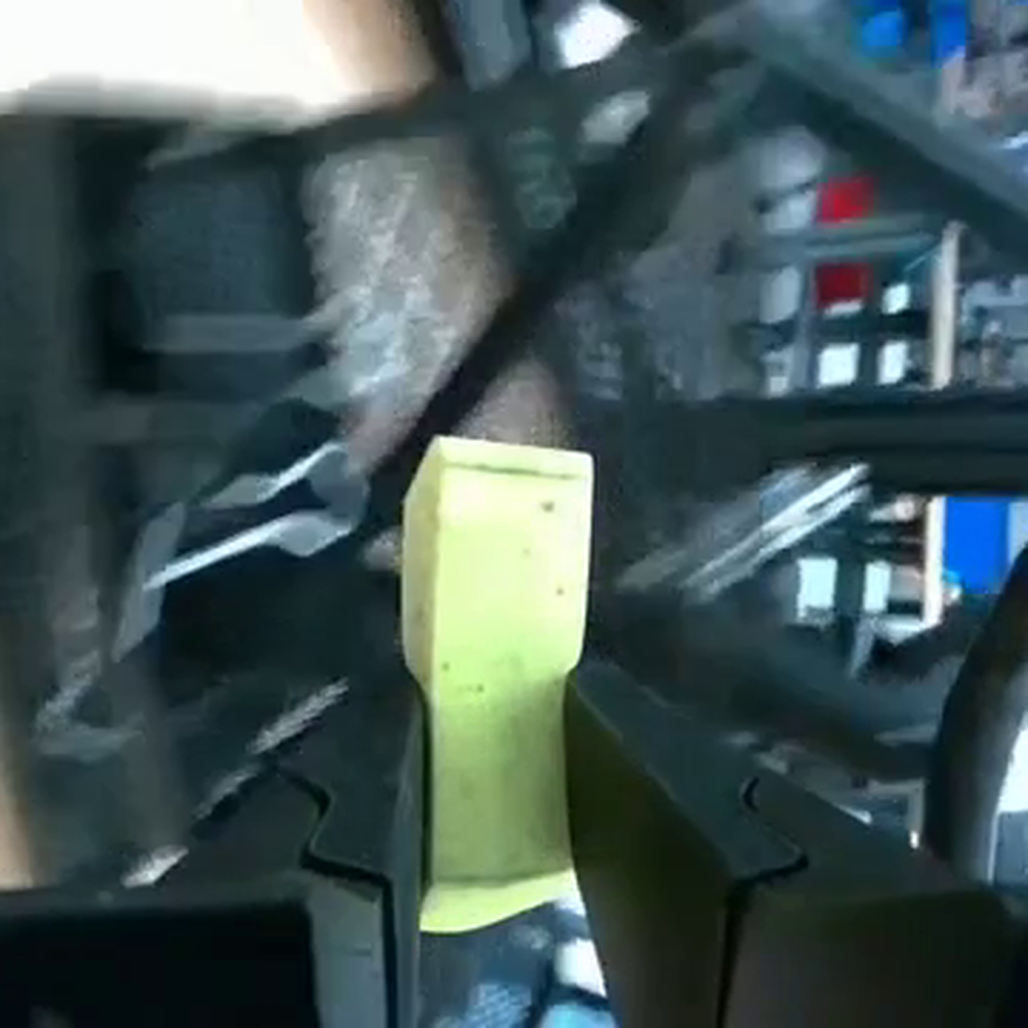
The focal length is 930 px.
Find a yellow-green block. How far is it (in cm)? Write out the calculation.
Location: (498, 498)
Opposite edges: (481, 925), (500, 446)
Size in the image = √((500 - 481)² + (925 - 446)²) = 479 px
Physical size ≈ 4.8 cm
Distance = focal length · physical size / size in the image = 930 · 4.8 / 479 = 9.3 cm
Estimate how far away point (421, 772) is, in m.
0.082
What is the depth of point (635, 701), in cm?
9.0
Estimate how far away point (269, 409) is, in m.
0.163
